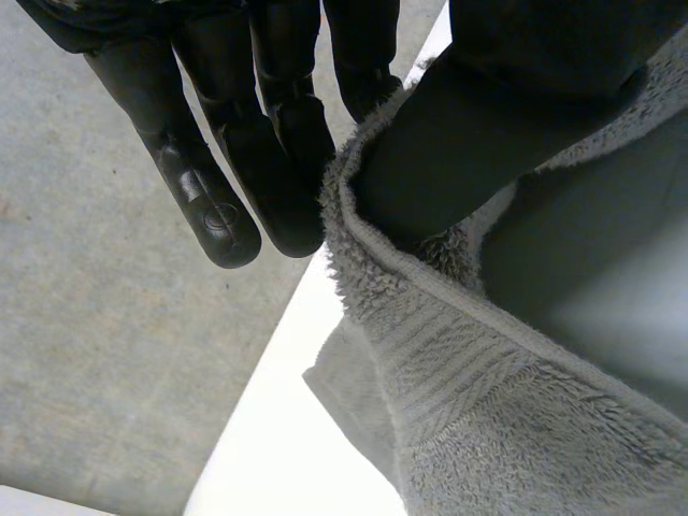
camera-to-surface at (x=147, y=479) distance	623 mm
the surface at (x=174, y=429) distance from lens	635 mm
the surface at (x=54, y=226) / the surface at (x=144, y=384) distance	255 mm
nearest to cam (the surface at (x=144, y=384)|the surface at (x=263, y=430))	The surface at (x=263, y=430)
